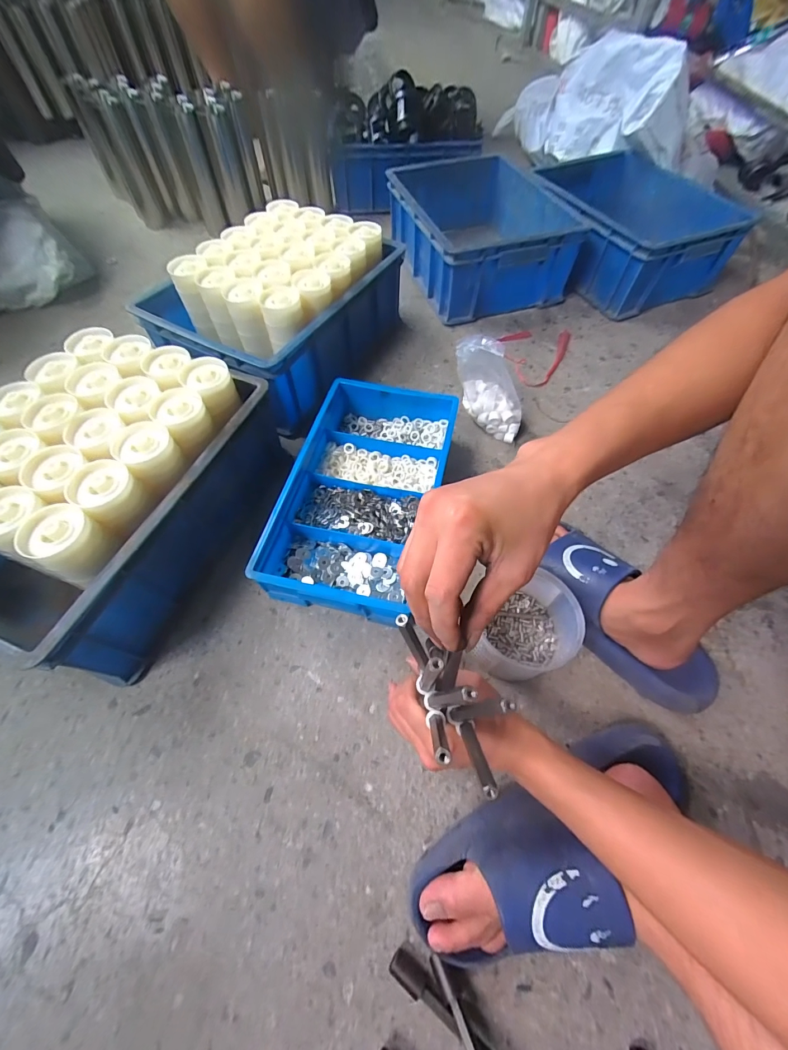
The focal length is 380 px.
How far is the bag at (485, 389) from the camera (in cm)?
59.6
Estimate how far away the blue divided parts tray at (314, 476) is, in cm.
54.3
